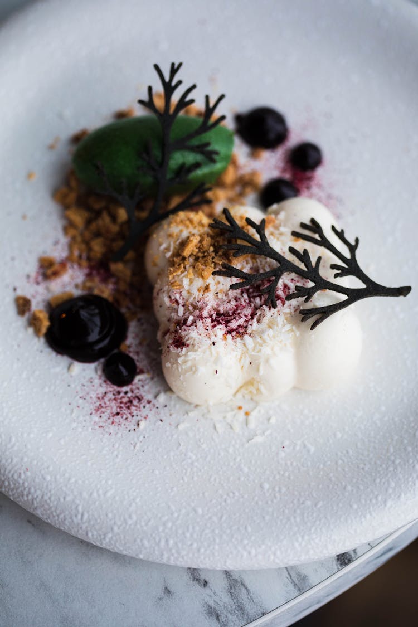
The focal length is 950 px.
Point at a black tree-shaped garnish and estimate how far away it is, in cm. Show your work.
Location: (307, 269)
Opposite edges: (212, 227), (406, 295)
Apparent size = sqrt((406 - 212)^2 + (295 - 227)^2) = 206 px
Real size ≈ 7.4 cm
Depth = focal length * real size / apparent size = 950 * 7.4 / 206 = 34.1 cm
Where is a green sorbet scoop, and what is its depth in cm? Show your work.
Location: (132, 145)
Opposite edges: (72, 158), (232, 148)
Apparent size = sqrt((232 - 72)^2 + (158 - 148)^2) = 160 px
Real size ≈ 6.4 cm
Depth = focal length * real size / apparent size = 950 * 6.4 / 160 = 38.0 cm
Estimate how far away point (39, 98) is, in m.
0.406
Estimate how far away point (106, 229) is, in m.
0.391
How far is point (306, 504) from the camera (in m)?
0.343
